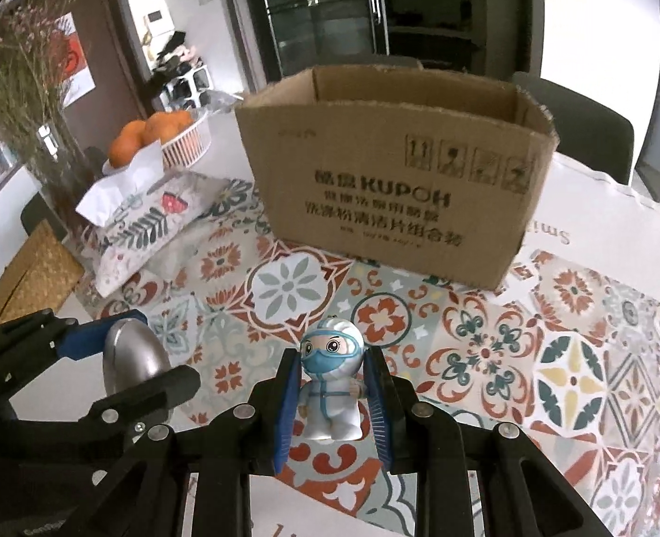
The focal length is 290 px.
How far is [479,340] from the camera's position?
0.208 meters

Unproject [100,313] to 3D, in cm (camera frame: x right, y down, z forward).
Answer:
(-30.1, 5.4, 28.7)

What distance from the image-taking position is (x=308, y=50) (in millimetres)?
1294

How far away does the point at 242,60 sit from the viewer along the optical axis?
1.352 meters

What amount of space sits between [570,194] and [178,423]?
22.04 inches

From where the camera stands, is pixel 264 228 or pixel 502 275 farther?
pixel 264 228

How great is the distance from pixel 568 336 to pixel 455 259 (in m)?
0.135

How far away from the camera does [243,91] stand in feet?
5.057

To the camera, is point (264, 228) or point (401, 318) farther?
point (264, 228)

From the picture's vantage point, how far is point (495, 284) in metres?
0.222

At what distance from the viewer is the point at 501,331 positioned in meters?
0.209

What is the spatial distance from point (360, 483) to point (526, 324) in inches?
7.38

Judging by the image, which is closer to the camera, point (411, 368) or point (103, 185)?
point (411, 368)

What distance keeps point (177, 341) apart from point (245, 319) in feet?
0.246

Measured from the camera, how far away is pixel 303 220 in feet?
0.886

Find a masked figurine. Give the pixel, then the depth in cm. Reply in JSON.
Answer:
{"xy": [331, 377], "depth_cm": 10.4}

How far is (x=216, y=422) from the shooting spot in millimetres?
70

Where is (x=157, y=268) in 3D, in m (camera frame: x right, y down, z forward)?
(-0.219, -0.003, 0.320)
